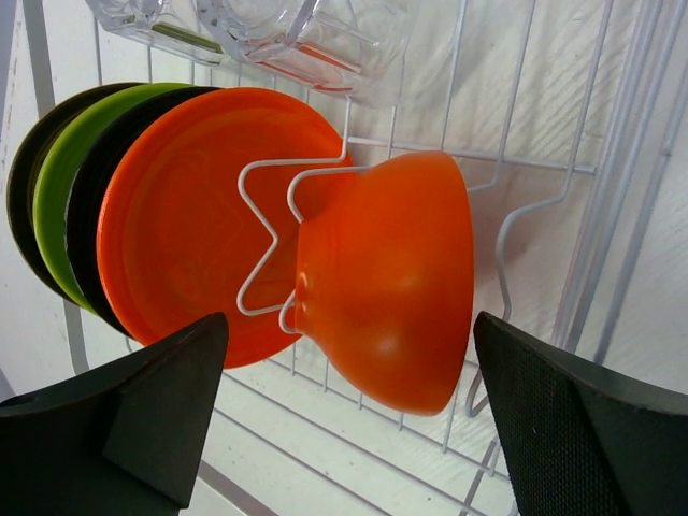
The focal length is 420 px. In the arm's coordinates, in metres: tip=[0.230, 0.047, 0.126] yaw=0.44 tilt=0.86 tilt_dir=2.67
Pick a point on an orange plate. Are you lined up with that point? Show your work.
Orange plate: pixel (180, 239)
Where the gripper would land, going straight down: (348, 315)
Offset right in the image ≈ -0.104 m
Offset up in the image ≈ 0.016 m
Image right, in the arm's axes = (cos(yaw), sin(yaw)) = (cos(0.44), sin(0.44)) = (0.905, 0.426)
Image up, in the arm's axes = (-sin(yaw), cos(yaw)) = (-0.426, 0.905)
Move = offset right * image right + offset up * image up = -0.104 * (0.905, 0.426) + 0.016 * (-0.426, 0.905) = (-0.101, -0.030) m
New position = tip + move = (0.230, 0.047) + (-0.101, -0.030) = (0.129, 0.017) m
Distance to move = sqrt((-0.101)^2 + (-0.030)^2) = 0.105 m
Lined up (within 0.02 m)? 0.105 >= 0.02, so no
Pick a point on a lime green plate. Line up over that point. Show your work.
Lime green plate: pixel (70, 147)
Where the gripper would land, going straight down: (348, 315)
Offset right in the image ≈ -0.148 m
Offset up in the image ≈ 0.060 m
Image right, in the arm's axes = (cos(yaw), sin(yaw)) = (cos(0.44), sin(0.44)) = (0.905, 0.426)
Image up, in the arm's axes = (-sin(yaw), cos(yaw)) = (-0.426, 0.905)
Move = offset right * image right + offset up * image up = -0.148 * (0.905, 0.426) + 0.060 * (-0.426, 0.905) = (-0.160, -0.009) m
New position = tip + move = (0.230, 0.047) + (-0.160, -0.009) = (0.070, 0.038) m
Distance to move = sqrt((-0.160)^2 + (-0.009)^2) = 0.160 m
Lined up to begin with (within 0.02 m)? 0.160 >= 0.02, so no
